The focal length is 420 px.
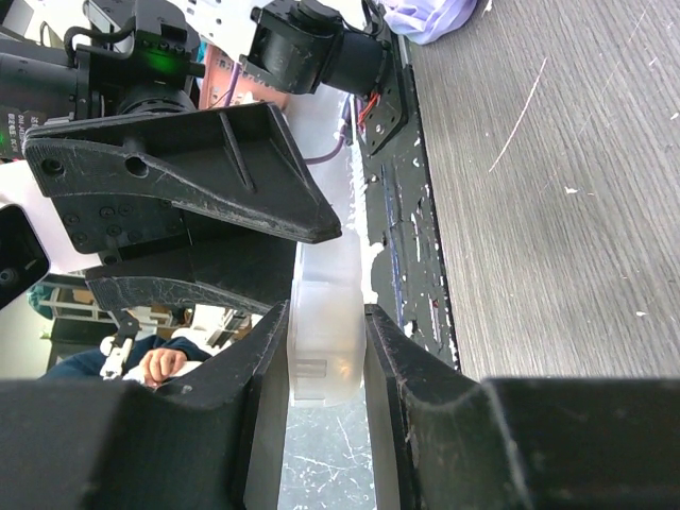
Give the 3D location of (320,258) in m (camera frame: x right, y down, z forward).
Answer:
(-0.005, 0.000, 0.141)

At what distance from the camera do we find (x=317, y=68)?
0.429m

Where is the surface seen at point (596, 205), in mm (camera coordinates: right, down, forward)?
(142, -29, 223)

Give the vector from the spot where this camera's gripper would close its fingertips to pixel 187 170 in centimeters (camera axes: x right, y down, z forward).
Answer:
(-5.4, -5.2, 0.9)

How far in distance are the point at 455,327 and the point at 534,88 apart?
0.174 m

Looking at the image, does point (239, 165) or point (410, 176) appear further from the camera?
point (410, 176)

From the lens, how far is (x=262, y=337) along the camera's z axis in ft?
0.348

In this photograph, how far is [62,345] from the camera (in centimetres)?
336.2

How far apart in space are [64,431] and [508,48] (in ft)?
1.156

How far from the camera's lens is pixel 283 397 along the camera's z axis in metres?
0.117

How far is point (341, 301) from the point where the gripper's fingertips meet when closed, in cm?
2.3

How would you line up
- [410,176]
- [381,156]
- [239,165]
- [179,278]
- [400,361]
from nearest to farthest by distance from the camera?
[400,361] → [239,165] → [179,278] → [410,176] → [381,156]

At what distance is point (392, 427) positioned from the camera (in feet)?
0.223

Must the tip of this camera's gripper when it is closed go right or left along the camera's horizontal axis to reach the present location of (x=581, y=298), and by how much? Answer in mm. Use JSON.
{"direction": "right", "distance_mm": 135}

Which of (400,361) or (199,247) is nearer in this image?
(400,361)

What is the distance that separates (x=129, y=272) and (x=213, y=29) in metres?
0.309

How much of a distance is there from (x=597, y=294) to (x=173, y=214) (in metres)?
0.218

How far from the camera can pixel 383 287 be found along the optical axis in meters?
0.408

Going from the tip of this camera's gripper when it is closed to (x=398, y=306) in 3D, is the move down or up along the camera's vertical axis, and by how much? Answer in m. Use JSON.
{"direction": "down", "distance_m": 0.024}

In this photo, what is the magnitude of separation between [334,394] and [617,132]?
207mm

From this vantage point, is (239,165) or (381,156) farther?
(381,156)

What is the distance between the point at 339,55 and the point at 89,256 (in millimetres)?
351

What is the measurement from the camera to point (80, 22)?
29.1 centimetres

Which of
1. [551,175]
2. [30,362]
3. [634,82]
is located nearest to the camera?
[634,82]

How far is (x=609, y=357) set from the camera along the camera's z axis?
205 millimetres

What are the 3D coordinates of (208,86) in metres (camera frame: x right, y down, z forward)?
(-0.245, -0.338, 0.811)

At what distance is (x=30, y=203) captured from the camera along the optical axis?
0.166 m
